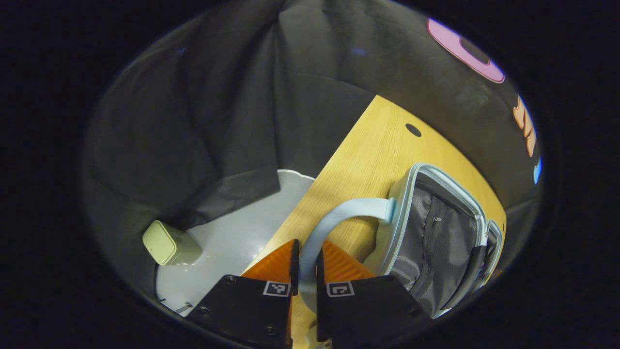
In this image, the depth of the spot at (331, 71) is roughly 40 cm.
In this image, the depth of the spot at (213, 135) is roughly 42 cm.
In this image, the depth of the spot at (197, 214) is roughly 55 cm.
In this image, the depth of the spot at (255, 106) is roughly 45 cm.
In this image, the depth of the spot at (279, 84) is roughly 46 cm.
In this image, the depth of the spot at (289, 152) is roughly 76 cm.
